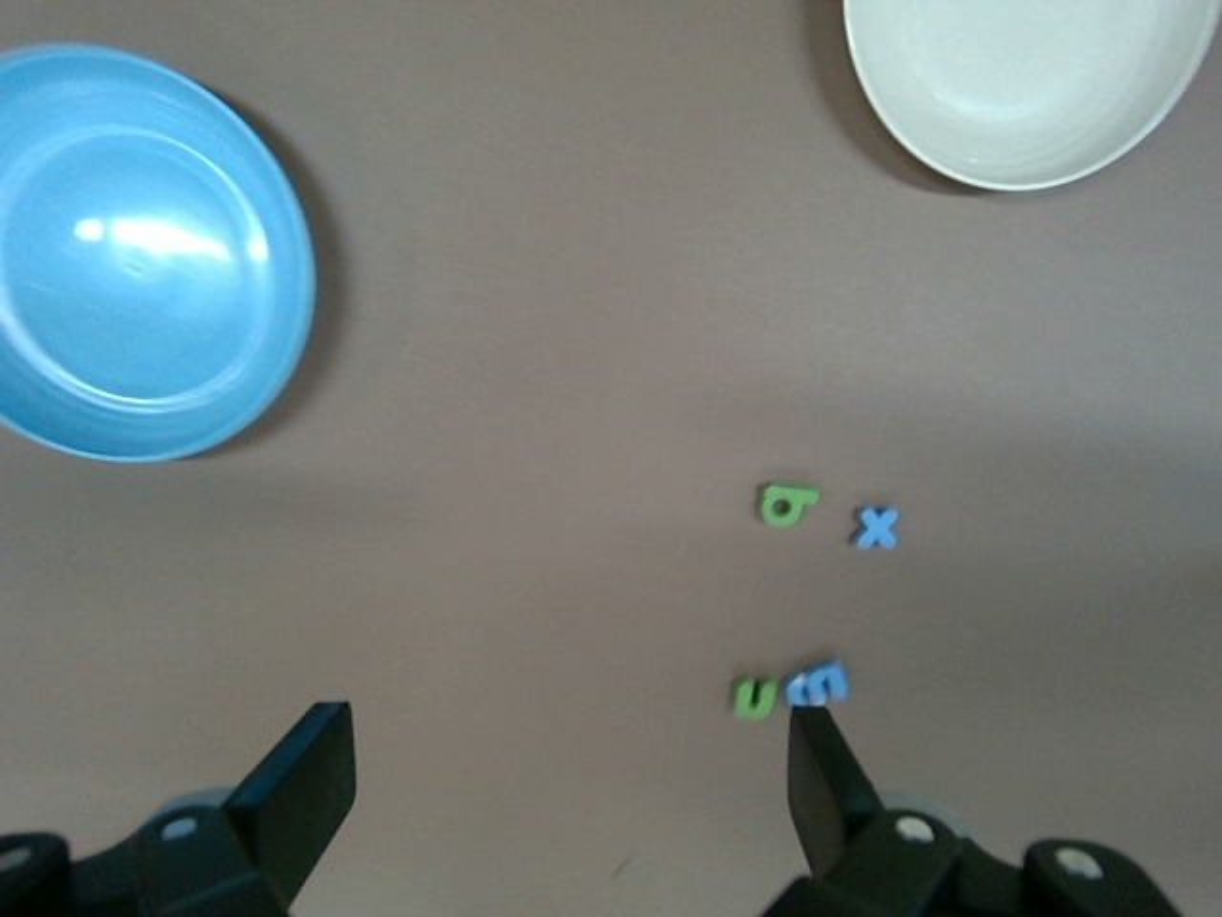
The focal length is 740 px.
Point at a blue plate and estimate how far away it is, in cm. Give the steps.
Pixel: (159, 258)
Opposite edges: (157, 65), (157, 459)
Span in pixels = 459 - 65 = 394 px
Actual span ≈ 19.2 cm
Depth = focal length · actual span / span in pixels = 740 · 19.2 / 394 = 36.1 cm
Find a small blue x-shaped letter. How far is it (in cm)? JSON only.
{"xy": [875, 520], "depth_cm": 44.4}
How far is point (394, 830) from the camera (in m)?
0.468
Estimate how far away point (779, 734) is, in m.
0.476
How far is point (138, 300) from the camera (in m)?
0.388
